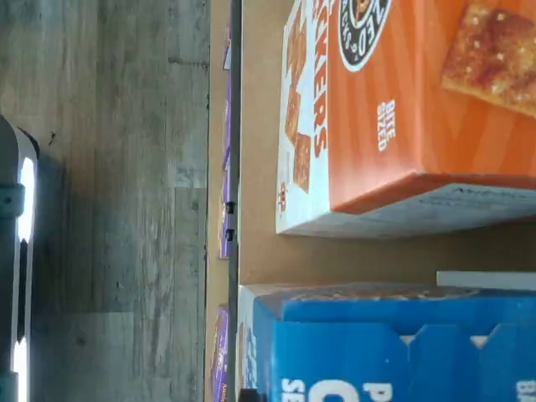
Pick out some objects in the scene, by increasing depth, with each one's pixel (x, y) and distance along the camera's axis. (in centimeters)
orange cracker box: [399, 117], 13.1 cm
purple chocolate bar: [219, 370], 77.8 cm
purple chocolate bar: [226, 136], 83.1 cm

